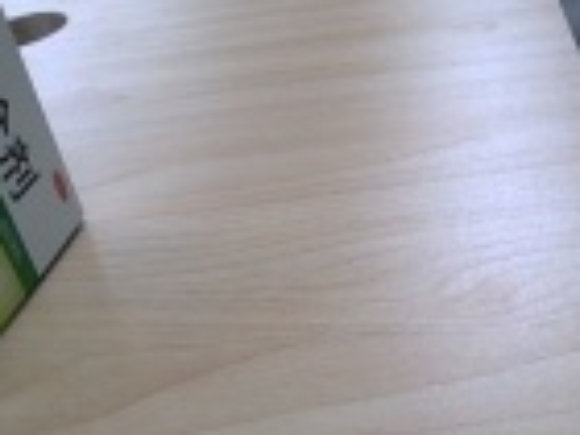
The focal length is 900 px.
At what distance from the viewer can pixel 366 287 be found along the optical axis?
226mm

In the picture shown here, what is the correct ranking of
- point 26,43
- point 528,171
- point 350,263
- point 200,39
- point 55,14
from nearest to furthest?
point 350,263 → point 528,171 → point 200,39 → point 26,43 → point 55,14

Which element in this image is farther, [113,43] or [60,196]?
[113,43]

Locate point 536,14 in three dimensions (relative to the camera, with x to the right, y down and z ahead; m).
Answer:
(0.096, -0.078, 0.363)

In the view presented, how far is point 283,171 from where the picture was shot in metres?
0.285

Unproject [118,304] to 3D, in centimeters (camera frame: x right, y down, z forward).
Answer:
(-4.6, 2.3, 23.7)

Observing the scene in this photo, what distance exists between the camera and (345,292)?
225 mm

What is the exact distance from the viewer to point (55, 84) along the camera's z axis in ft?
1.270

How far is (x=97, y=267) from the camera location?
25.5 centimetres

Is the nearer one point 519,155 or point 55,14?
point 519,155

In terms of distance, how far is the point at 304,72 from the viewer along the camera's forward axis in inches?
13.86

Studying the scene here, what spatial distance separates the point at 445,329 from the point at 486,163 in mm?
77

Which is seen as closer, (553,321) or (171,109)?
(553,321)

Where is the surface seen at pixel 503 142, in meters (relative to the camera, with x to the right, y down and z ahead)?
(0.064, -0.022, 0.278)

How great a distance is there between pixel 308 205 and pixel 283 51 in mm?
127

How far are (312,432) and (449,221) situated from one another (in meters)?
0.084

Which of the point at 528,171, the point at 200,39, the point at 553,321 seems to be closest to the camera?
the point at 553,321

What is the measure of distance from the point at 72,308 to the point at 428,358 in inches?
3.87

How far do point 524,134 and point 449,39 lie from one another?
0.089 m

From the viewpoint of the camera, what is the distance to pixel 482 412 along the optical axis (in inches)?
7.16

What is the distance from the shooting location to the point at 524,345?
0.197 metres

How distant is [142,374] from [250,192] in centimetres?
8.4

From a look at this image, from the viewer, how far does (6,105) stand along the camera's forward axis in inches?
9.57
